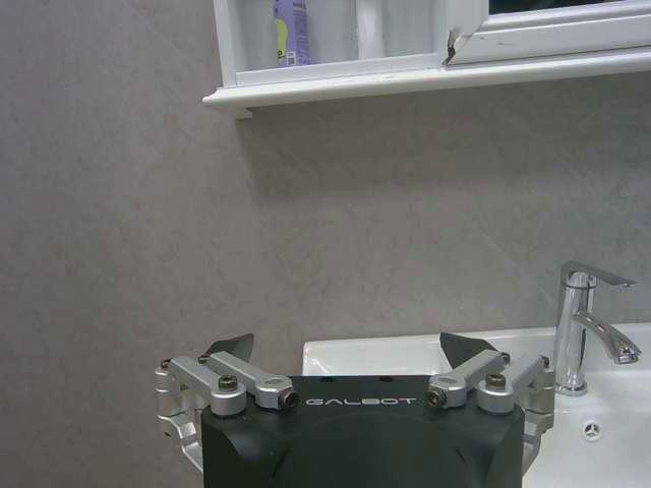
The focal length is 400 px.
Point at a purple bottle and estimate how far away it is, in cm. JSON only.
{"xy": [292, 50], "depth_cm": 53.0}
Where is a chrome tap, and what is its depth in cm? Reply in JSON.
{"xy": [580, 279], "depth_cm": 53.5}
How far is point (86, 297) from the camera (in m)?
0.696
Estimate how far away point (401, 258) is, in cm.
64.0
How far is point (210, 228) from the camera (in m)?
0.654
